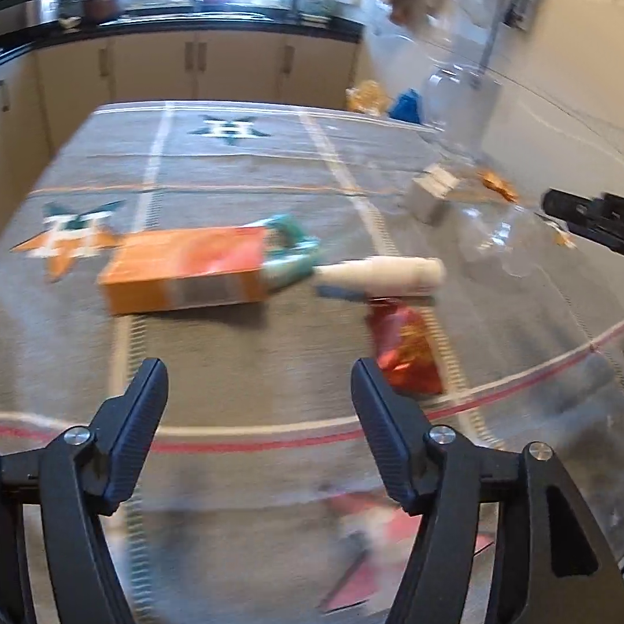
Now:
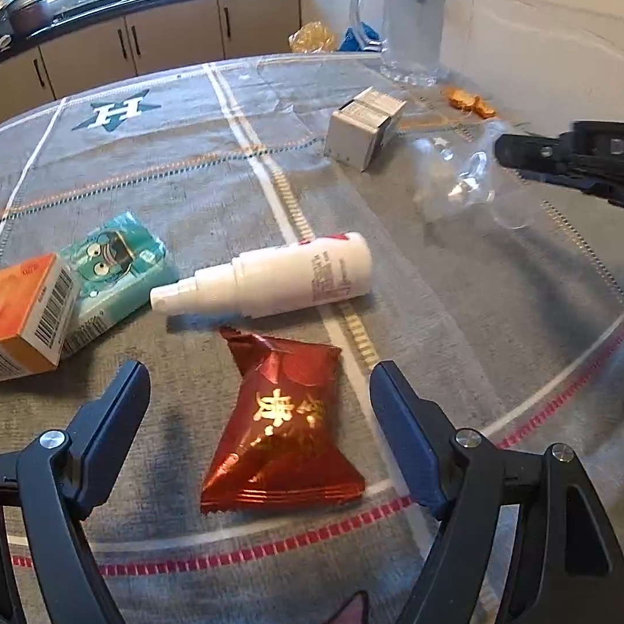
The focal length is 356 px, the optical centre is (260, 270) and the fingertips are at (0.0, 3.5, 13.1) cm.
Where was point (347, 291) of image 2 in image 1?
[426, 290]
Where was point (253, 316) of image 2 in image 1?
[373, 294]
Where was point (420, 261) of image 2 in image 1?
[461, 284]
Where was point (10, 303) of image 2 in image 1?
[234, 250]
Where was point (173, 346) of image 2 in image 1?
[326, 304]
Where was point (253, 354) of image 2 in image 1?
[388, 310]
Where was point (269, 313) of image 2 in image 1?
[382, 294]
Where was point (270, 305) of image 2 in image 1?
[384, 289]
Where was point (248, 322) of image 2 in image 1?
[368, 298]
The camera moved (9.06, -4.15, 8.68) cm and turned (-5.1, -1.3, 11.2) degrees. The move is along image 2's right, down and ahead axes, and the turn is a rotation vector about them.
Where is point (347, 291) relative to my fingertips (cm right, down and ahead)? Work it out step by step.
Same point in image 1: (426, 290)
Lens distortion: too large to triangulate
Depth ≈ 15.3 cm
Right of the camera = (x - centre x) · depth / focal length = (347 - 260) · 15.3 / 356 = 3.7 cm
Down from the camera = (y - centre y) · depth / focal length = (291 - 270) · 15.3 / 356 = 0.9 cm
Offset = (right, down, depth) - fingertips = (3.7, 0.9, 15.3) - (0.0, 3.5, 13.1) = (3.7, -2.6, 2.2) cm
If I closed now, would that point be between the fingertips? no
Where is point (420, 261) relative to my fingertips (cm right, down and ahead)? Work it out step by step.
Same point in image 1: (461, 284)
Lens distortion: too large to triangulate
Depth ≈ 18.2 cm
Right of the camera ≈ 8.8 cm
Down from the camera ≈ -0.5 cm
Offset = (right, down, depth) - fingertips = (8.8, -0.5, 18.2) - (0.0, 3.5, 13.1) = (8.8, -4.0, 5.1) cm
If I closed now, would that point be between the fingertips? no
